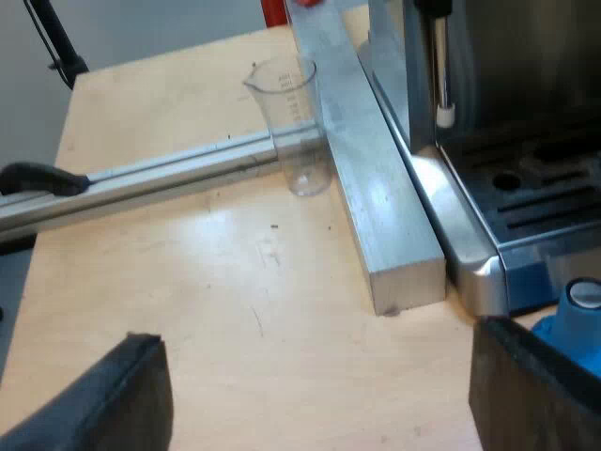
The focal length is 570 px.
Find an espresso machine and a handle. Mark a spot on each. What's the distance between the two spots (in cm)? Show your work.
Espresso machine: pixel (486, 85), depth ≈ 40.5 cm
Handle: pixel (20, 178), depth ≈ 52.0 cm
Offset across the image ≈ 39.0 cm
Depth offset = 52.0 - 40.5 = 11.5 cm
Distance = √(offset across the image² + depth offset²) = √(39.0² + 11.5²) = 40.7 cm
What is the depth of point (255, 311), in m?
0.432
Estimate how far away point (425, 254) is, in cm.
37.3
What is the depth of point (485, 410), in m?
0.113
